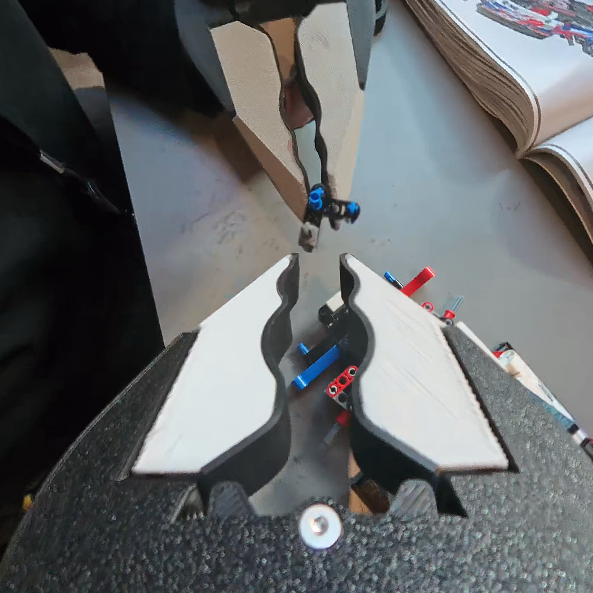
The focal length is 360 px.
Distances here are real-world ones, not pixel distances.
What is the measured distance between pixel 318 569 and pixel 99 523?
0.03 m

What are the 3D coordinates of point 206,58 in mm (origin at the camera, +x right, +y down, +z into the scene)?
(-40, -109, 168)

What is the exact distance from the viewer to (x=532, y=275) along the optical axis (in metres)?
0.26

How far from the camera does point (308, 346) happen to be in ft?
0.82

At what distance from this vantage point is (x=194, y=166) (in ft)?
0.93

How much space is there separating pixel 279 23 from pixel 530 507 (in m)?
0.22

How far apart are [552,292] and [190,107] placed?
1.022ft

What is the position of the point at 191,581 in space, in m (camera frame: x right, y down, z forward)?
(-0.013, 0.036, 0.047)

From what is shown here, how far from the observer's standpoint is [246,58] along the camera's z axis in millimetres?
167

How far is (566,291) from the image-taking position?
0.833 feet

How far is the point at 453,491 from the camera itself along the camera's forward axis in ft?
0.19

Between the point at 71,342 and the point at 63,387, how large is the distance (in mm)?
34

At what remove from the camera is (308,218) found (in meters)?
0.15

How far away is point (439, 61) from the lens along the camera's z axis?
0.30m

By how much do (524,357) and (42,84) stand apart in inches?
14.75

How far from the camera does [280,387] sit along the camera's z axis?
0.08 meters

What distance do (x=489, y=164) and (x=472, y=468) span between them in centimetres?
28.7

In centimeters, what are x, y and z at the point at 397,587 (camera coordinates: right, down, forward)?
(1.3, 3.7, 4.5)
